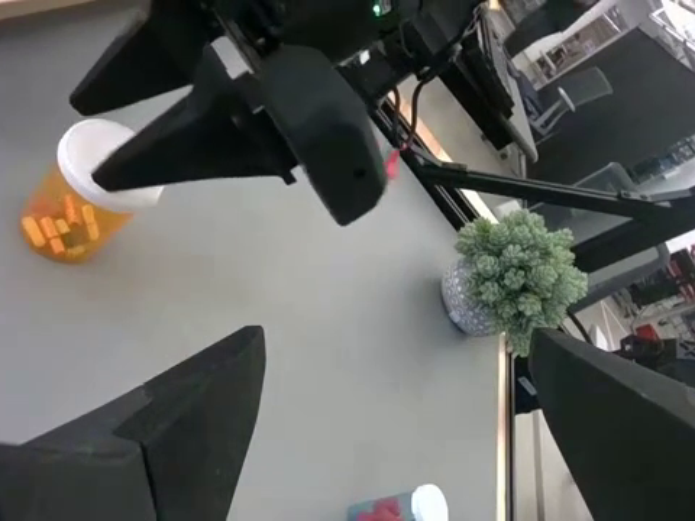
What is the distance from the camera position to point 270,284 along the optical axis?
340 millimetres

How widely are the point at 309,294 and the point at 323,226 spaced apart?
77 mm

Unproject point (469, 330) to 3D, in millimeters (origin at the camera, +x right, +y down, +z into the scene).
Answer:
(134, 77, 510)

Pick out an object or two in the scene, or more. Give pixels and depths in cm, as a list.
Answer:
- orange bottle (71, 217): 21.0 cm

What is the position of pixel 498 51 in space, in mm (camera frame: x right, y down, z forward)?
(351, -485, 1080)

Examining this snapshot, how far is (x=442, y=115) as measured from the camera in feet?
2.829

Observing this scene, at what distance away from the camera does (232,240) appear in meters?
0.331

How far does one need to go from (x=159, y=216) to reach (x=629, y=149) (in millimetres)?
3893

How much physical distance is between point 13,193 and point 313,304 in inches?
7.95

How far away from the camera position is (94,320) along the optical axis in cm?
23.7

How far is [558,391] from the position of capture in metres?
0.093

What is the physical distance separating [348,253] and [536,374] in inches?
12.99

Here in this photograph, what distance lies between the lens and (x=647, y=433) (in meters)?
0.068

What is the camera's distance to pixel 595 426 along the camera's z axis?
0.265 feet

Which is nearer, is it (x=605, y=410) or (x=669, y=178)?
(x=605, y=410)

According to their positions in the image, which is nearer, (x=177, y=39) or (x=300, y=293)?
(x=177, y=39)

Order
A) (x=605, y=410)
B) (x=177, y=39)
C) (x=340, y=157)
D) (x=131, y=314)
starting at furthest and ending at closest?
(x=131, y=314) > (x=177, y=39) > (x=340, y=157) > (x=605, y=410)

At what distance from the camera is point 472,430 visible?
0.455 meters
